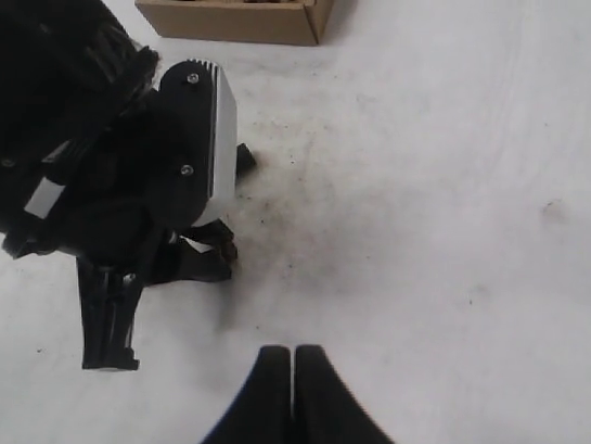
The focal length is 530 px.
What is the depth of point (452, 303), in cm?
31.0
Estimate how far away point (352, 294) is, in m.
0.328
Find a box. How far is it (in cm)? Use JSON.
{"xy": [238, 16], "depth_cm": 40.8}
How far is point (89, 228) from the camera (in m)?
0.214
